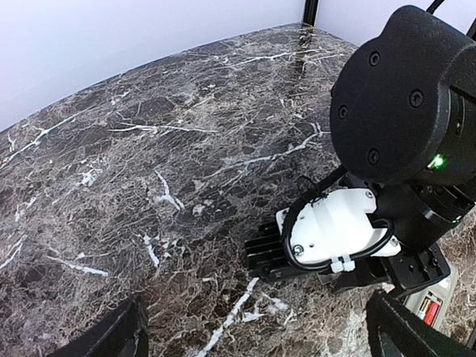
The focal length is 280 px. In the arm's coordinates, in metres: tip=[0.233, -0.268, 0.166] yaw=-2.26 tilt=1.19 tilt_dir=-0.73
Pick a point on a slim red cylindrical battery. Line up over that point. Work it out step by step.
Slim red cylindrical battery: at (431, 312)
Where the gripper would land: (242, 350)
Offset right in the image ≈ 0.186 m
Offset up in the image ≈ 0.012 m
Image right, in the arm's axes = (cos(yaw), sin(yaw)) = (cos(-2.26), sin(-2.26)) = (-0.636, -0.772)
Image up, in the arm's axes = (-sin(yaw), cos(yaw)) = (0.772, -0.636)
Move = offset right × image right + offset up × image up = 0.186 × (-0.636, -0.772) + 0.012 × (0.772, -0.636) = (-0.109, -0.151) m
New position = tip + move = (0.233, -0.268) + (-0.109, -0.151) = (0.124, -0.419) m
Distance to move = √((-0.109)² + (-0.151)²) = 0.186 m
Lined up before the move (within 0.02 m)? 0.186 ≥ 0.02, so no
